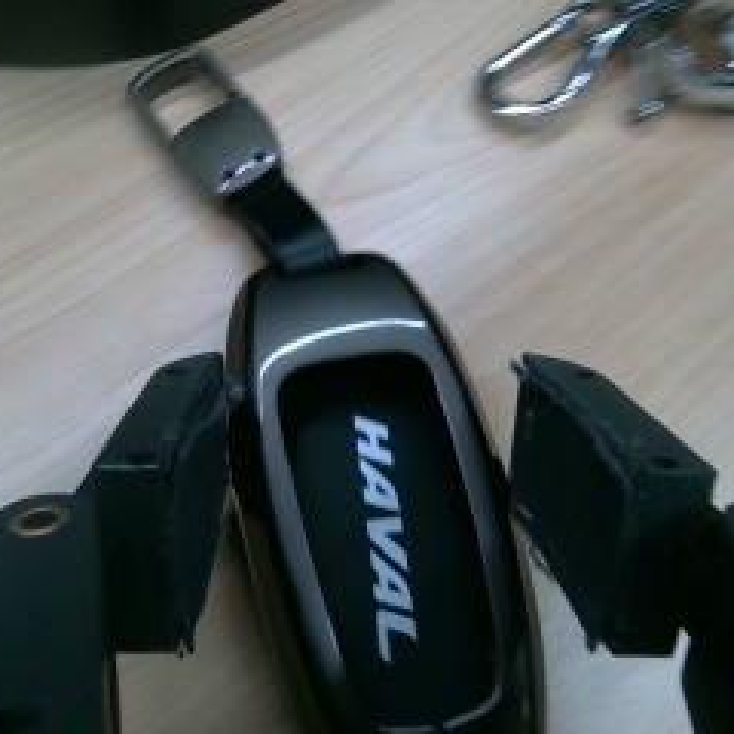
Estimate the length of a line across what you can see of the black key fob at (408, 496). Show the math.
True span ≈ 3.7 cm
Endpoints: (243, 533), (503, 476)
Span in pixels = √((503 - 243)² + (533 - 476)²) = 266 px
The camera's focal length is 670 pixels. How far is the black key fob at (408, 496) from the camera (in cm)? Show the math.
Depth = focal length × true span / span in pixels = 670 × 3.7 / 266 = 9.3 cm
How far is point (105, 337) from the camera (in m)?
0.13
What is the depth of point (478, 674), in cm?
8.1
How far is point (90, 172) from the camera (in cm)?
14.4
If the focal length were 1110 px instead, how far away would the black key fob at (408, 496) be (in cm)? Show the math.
Depth = focal length × true span / span in pixels = 1110 × 3.7 / 266 = 15.4 cm
